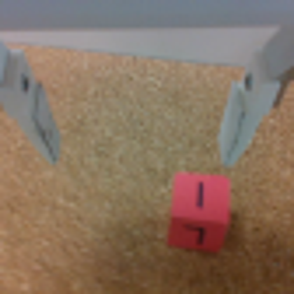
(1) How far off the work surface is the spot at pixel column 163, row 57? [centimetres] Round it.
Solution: 0 centimetres
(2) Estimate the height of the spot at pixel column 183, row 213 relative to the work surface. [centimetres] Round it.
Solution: 3 centimetres
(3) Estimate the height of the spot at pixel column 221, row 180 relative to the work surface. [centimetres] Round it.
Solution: 4 centimetres
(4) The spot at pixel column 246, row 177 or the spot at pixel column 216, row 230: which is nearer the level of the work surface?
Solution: The spot at pixel column 246, row 177
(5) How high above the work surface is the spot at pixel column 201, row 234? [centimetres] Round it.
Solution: 2 centimetres
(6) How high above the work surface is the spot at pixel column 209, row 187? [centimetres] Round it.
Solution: 4 centimetres
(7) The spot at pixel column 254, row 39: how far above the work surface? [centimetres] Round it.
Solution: 3 centimetres
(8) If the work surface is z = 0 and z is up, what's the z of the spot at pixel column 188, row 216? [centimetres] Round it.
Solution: 3 centimetres
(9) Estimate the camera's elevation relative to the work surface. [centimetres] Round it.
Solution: 22 centimetres
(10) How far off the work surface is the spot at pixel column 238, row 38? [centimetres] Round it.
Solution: 3 centimetres
